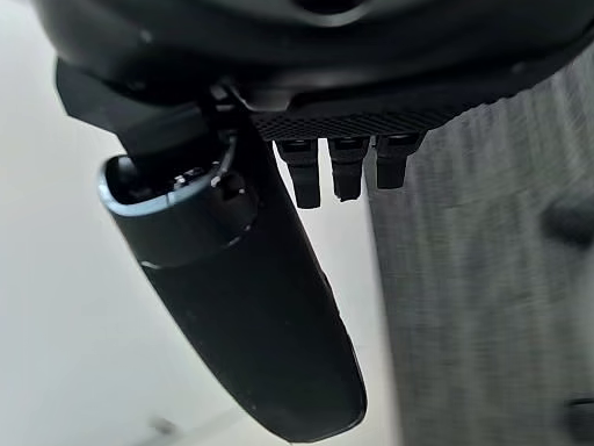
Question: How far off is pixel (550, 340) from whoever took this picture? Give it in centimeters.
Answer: 54.7 cm

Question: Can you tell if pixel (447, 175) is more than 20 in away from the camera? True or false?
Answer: true

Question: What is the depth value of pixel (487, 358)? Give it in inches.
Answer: 23.7 in

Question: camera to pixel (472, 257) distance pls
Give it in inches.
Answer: 24.4 in

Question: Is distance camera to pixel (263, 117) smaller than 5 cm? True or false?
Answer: false

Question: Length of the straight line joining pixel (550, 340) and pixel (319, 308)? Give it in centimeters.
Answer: 64.6 cm

